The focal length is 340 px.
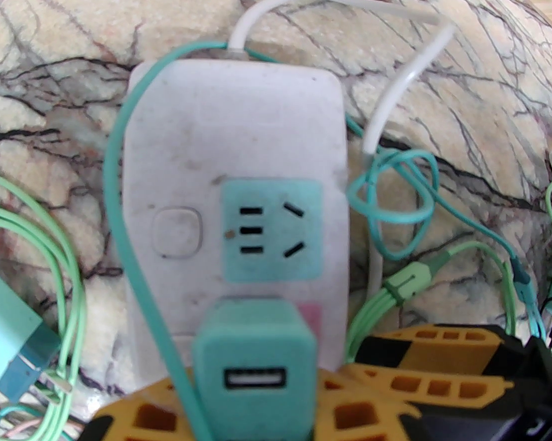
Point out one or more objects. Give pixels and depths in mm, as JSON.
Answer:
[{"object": "white power strip", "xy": [233, 123], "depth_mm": 106}, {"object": "teal plug", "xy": [255, 343], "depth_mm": 61}]

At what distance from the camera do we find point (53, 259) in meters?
0.118

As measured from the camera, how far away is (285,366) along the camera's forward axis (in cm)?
6.2

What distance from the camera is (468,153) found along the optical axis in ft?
0.545

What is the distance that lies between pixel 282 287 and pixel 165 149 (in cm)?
5.9

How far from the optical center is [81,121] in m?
0.123

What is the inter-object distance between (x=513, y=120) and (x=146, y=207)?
234 millimetres

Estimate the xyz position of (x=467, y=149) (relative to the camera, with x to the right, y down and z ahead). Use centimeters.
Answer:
(11.2, -4.1, 16.6)

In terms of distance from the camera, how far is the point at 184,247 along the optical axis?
0.103m

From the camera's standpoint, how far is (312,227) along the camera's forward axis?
0.366 ft

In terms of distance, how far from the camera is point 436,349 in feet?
0.383

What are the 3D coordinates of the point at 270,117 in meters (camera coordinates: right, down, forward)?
(-0.002, -0.035, 0.109)

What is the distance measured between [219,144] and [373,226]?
78 mm

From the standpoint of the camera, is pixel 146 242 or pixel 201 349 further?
pixel 146 242

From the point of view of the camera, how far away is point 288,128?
0.361ft

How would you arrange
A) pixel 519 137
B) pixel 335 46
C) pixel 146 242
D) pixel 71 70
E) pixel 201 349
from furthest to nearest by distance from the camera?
pixel 519 137 > pixel 335 46 > pixel 71 70 > pixel 146 242 > pixel 201 349

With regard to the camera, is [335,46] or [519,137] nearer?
[335,46]

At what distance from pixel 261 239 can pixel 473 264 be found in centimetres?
13.5
